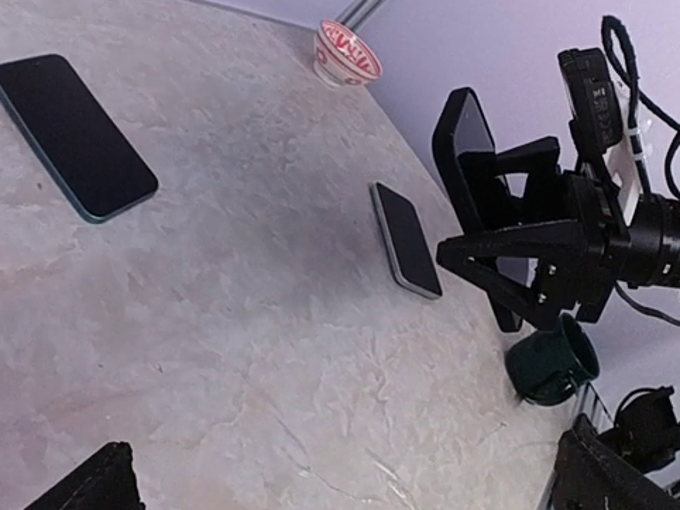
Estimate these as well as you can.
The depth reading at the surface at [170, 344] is 29 centimetres.
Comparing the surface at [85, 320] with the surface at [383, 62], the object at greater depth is the surface at [383, 62].
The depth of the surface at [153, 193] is 34 centimetres.
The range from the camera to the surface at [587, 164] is 26 centimetres.
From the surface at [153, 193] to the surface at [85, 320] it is 11 centimetres.
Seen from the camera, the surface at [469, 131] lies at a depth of 26 centimetres.
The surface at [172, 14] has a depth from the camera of 50 centimetres.
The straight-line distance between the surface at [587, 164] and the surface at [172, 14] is 46 centimetres.
